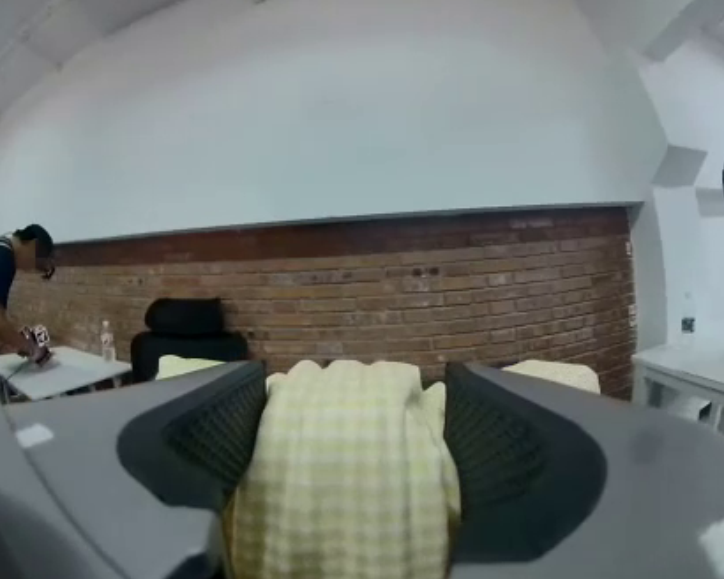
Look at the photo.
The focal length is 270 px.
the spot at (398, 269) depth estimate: 109.6 cm
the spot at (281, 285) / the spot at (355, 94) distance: 88.5 cm
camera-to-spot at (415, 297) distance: 110.1 cm
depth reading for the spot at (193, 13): 91.5 cm
